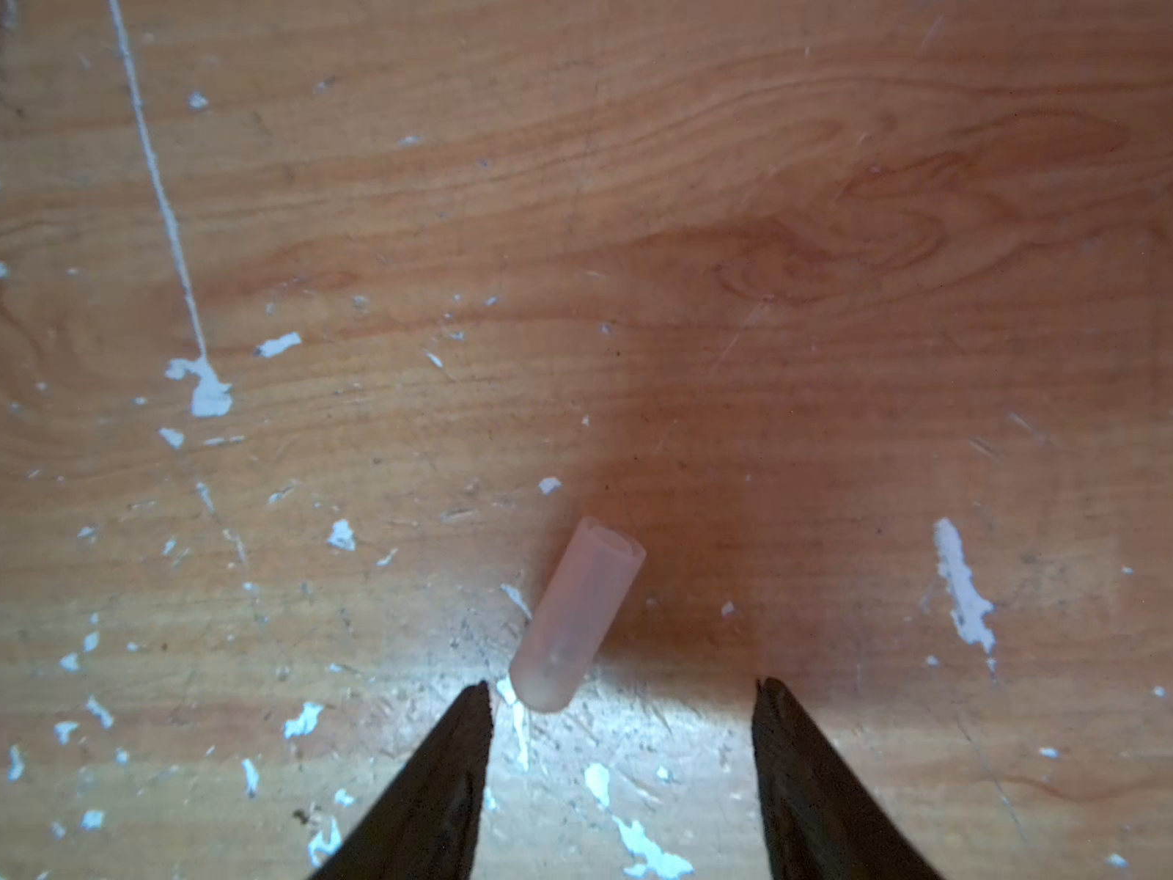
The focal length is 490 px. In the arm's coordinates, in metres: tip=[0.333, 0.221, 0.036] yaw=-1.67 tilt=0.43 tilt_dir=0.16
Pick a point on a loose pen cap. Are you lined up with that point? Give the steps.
Loose pen cap: at (581, 613)
Where the gripper would land: (627, 659)
Offset right in the picture: about -0.010 m
Offset up in the picture: about 0.012 m
Picture right, in the arm's axes = (cos(yaw), sin(yaw)) = (cos(-1.67), sin(-1.67)) = (-0.099, -0.995)
Picture up, in the arm's axes = (-sin(yaw), cos(yaw)) = (0.995, -0.099)
Move = offset right * picture right + offset up * picture up = -0.010 * (-0.099, -0.995) + 0.012 * (0.995, -0.099) = (0.013, 0.009) m
Target = tip + move = (0.333, 0.221) + (0.013, 0.009) = (0.346, 0.230) m
Distance to move = sqrt(0.013^2 + 0.009^2) = 0.016 m
Lined up (within 0.02 m)? 0.016 < 0.02, so yes
